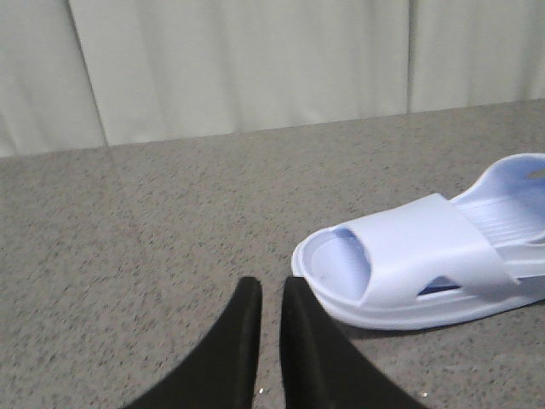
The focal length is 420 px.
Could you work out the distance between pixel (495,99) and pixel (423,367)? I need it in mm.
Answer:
About 516 millimeters apart.
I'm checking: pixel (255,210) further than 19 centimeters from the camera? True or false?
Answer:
true
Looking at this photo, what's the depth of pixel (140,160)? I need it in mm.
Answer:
The depth is 544 millimeters.
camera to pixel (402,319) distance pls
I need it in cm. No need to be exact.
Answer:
Somewhere near 27 centimeters.
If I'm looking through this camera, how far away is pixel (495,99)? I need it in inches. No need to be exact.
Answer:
The depth is 25 inches.
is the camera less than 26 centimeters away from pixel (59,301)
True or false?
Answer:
false
